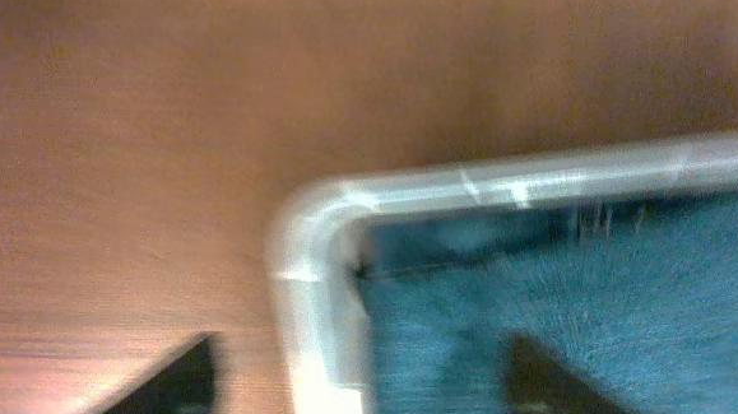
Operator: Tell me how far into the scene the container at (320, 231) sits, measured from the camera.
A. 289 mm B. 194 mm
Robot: A
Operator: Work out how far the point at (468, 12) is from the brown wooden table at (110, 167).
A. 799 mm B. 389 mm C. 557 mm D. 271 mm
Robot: D
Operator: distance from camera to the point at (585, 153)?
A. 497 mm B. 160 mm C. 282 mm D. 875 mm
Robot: C
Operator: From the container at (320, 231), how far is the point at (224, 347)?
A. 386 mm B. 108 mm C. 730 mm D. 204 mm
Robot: B
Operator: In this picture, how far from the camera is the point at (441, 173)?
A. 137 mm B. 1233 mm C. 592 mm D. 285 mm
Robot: D
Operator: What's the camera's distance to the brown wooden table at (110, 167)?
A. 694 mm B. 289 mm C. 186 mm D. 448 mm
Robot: B
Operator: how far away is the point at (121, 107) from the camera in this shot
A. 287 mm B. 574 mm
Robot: A
